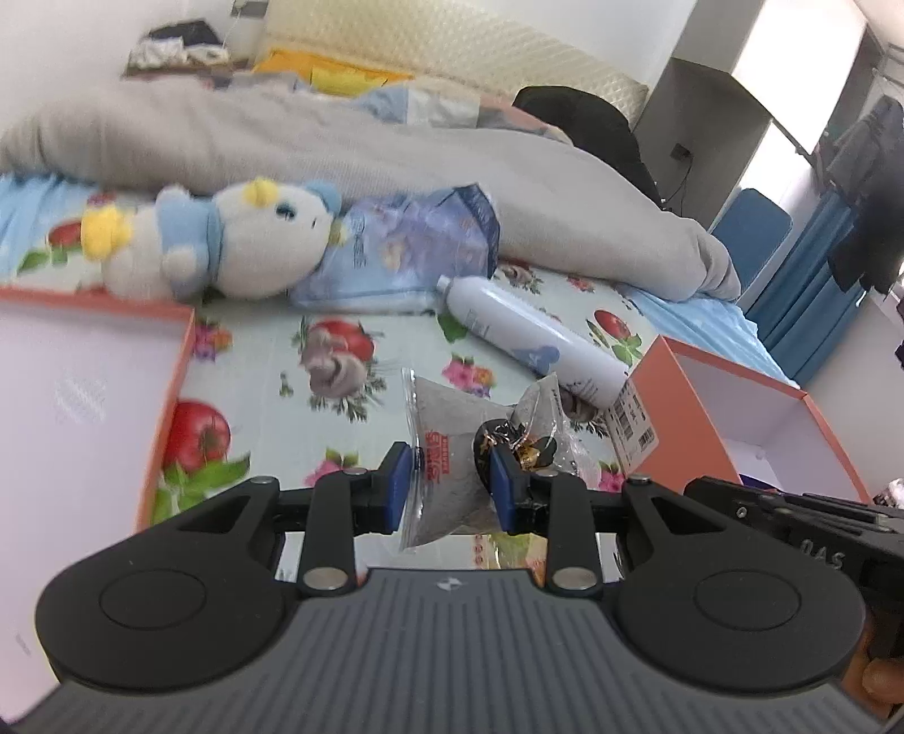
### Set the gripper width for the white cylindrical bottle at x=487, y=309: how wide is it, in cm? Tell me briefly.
The width of the white cylindrical bottle at x=487, y=309 is 5.7 cm.

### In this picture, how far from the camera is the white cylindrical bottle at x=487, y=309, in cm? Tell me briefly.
From the lens, the white cylindrical bottle at x=487, y=309 is about 45.1 cm away.

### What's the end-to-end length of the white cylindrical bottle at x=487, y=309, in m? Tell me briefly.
The maximum extent of the white cylindrical bottle at x=487, y=309 is roughly 0.234 m.

